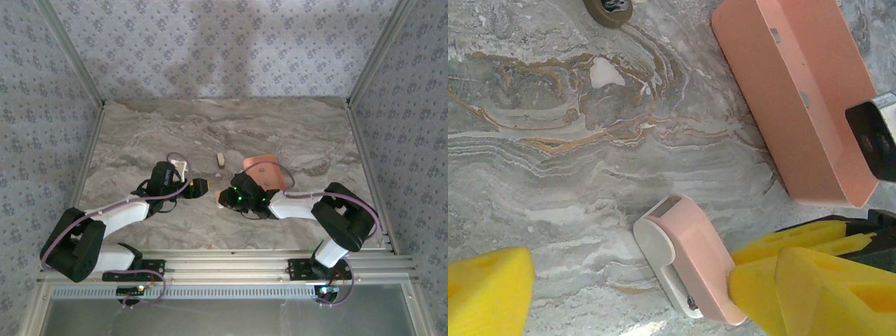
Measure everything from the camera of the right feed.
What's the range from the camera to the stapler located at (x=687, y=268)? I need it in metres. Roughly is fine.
That's 0.16 metres.
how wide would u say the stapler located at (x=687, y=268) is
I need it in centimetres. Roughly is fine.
Roughly 4 centimetres.
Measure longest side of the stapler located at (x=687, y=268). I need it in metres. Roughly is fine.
Roughly 0.06 metres.
